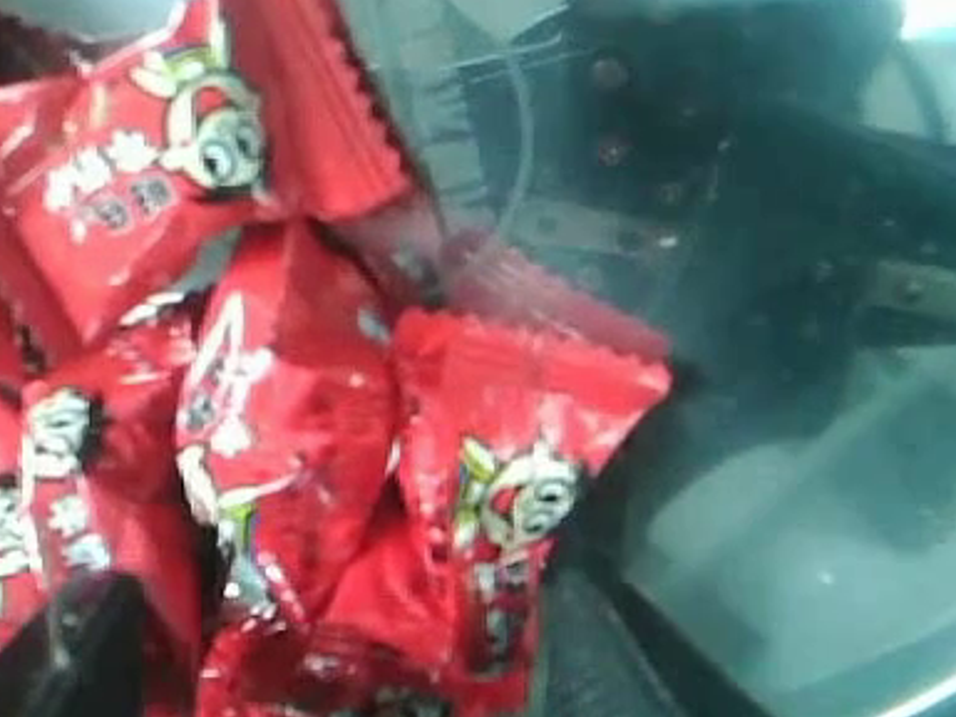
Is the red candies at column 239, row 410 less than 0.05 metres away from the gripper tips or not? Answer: yes
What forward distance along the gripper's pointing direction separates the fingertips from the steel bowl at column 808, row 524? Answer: approximately 1.3 centimetres
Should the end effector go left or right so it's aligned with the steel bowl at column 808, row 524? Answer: right
